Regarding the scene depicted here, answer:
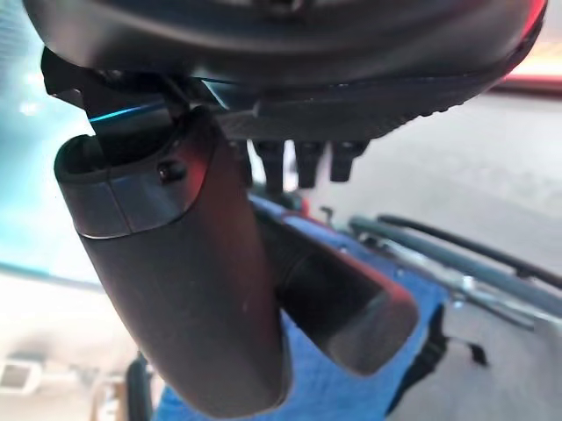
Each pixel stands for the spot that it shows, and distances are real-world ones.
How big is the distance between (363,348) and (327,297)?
0.02 meters

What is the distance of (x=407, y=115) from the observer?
0.06m

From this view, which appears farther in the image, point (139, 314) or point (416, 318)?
point (416, 318)

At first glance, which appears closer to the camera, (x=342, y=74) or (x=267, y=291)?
(x=342, y=74)

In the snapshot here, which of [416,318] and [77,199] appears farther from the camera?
[416,318]

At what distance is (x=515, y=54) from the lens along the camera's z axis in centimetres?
5.4

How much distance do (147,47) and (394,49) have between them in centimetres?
4.3

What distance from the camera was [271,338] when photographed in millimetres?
75

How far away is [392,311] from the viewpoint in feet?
0.27

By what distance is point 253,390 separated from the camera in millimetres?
74

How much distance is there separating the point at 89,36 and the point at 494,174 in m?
1.01

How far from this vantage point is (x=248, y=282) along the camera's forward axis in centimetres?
6.8

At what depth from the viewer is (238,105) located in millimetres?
61

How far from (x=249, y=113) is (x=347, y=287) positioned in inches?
2.31

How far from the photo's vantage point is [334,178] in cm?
12.5

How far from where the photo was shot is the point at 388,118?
0.07 metres

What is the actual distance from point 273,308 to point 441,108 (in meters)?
0.07

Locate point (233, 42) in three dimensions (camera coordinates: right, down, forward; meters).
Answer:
(-0.008, -0.029, 0.045)

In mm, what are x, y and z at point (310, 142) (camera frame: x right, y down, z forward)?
(12, -30, 103)

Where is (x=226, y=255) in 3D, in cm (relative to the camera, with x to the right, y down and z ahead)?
(-1.3, 0.9, 6.3)

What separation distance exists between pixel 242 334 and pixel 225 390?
17 millimetres
